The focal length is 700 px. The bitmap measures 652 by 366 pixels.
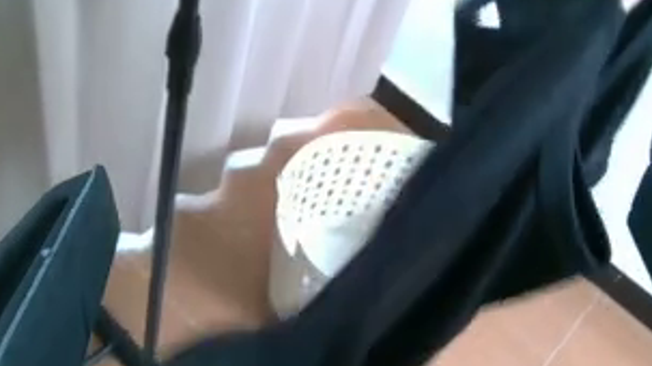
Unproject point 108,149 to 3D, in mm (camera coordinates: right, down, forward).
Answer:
(-363, -56, 1168)

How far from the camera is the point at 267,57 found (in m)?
1.356

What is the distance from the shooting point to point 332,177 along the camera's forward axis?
4.707 ft

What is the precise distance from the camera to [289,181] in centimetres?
131.7

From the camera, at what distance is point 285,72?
1.456 m

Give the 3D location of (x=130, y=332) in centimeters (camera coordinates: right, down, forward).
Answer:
(-37.5, 28.6, 132.3)

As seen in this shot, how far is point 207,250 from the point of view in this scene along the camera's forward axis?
4.912 ft

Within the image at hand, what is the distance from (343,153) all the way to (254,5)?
355 millimetres

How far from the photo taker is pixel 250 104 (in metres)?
1.442

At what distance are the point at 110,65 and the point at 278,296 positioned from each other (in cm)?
55.4

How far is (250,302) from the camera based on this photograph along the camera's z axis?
1438mm

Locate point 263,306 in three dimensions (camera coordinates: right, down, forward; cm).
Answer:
(-13.0, 25.6, 144.0)

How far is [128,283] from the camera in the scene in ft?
4.568

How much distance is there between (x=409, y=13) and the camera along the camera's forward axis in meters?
1.681

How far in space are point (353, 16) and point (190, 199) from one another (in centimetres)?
52.9
